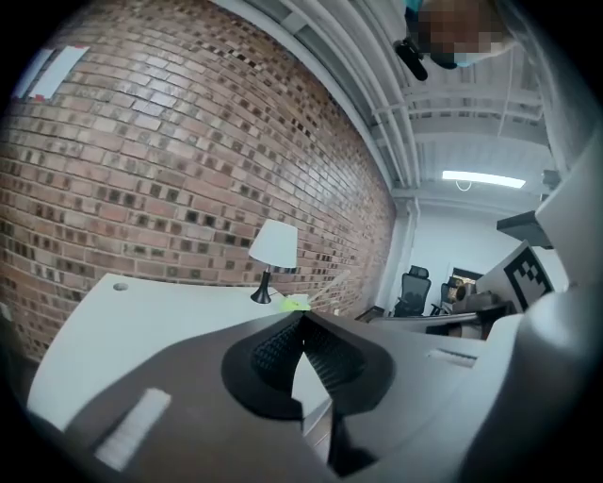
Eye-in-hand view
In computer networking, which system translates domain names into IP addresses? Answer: DNS (Domain Name System)
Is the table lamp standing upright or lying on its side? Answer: Standing upright
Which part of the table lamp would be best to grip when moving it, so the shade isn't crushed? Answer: Its dark base or stem
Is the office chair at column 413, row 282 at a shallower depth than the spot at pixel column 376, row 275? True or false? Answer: True
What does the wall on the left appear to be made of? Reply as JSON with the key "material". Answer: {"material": "brick"}
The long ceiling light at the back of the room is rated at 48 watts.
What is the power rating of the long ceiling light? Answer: The long ceiling light is rated at 48 watts.
